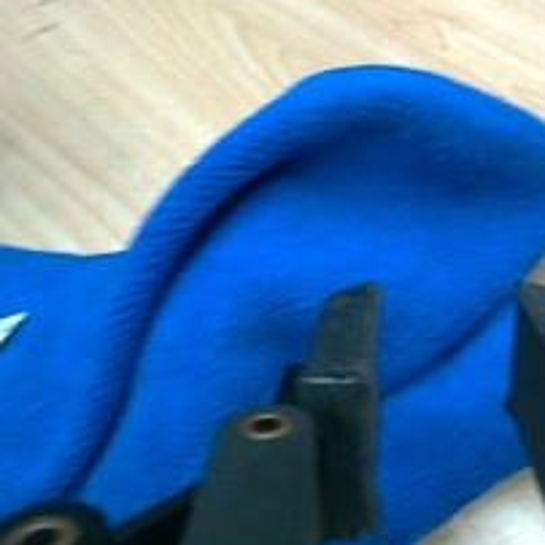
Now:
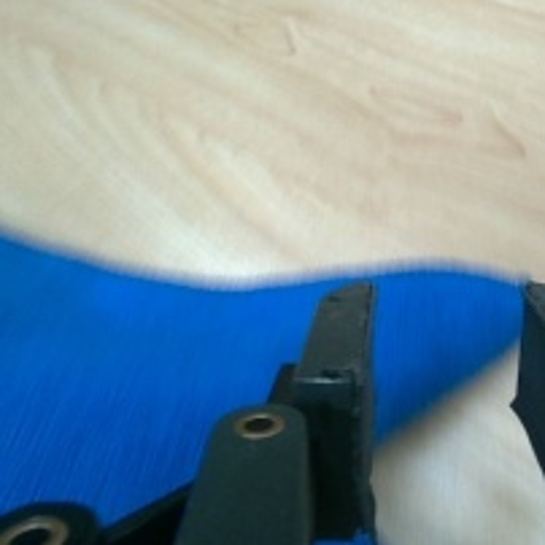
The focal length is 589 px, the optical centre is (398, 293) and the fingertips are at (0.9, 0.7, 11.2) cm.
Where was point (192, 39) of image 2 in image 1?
[358, 25]
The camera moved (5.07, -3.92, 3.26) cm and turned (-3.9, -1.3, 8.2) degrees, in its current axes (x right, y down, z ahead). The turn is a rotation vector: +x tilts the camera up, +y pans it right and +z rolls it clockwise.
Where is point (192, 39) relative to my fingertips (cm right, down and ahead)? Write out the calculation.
In image 1: (358, 25)
Lens distortion: small
Corrected for the turn = (358, 25) rotated by (3.9, 1.3, -8.2) degrees = (328, -16)
Parallax in x = 328 - 192 = 136 px
Pixels from centre = 328 - 398 = -70 px
Depth = (focal length * move right - pixels from centre * move ahead) / parallax = (589 * 5.07 - (-70) * 3.26) / 136 = (2986.23 - (-228.2)) / 136 = 3214.43 / 136 = 23.6 cm
Right of the camera = (x - centre x) * depth / focal length = (192 - 398) * 23.6 / 589 = -8.3 cm
Down from the camera = (y - centre y) * depth / focal length = (39 - 293) * 23.6 / 589 = -10.2 cm
Offset = (right, down, depth) - fingertips = (-8.3, -10.2, 23.6) - (0.9, 0.7, 11.2) = (-9.2, -10.9, 12.4) cm
If I closed now, would that point be between the fingertips? no
